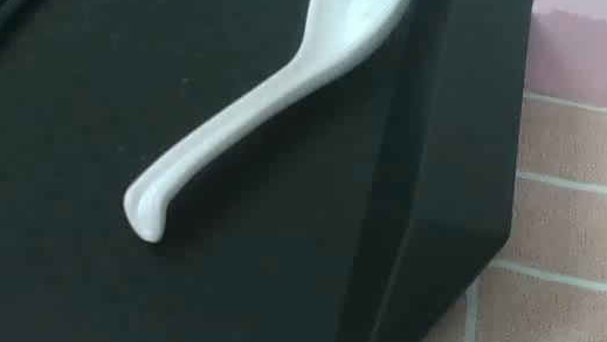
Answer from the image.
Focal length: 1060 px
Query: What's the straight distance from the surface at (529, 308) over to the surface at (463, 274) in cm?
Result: 4
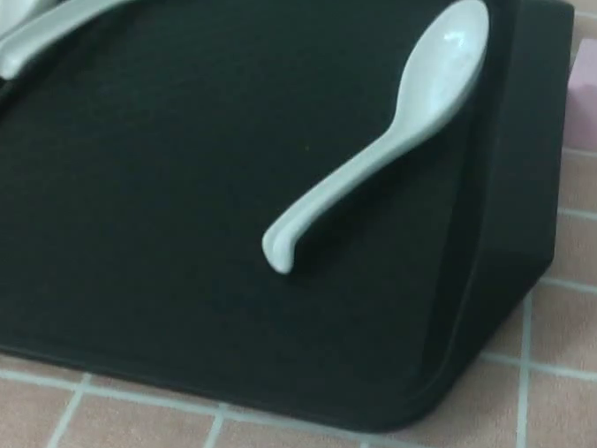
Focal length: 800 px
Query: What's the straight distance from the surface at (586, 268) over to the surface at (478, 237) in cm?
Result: 6
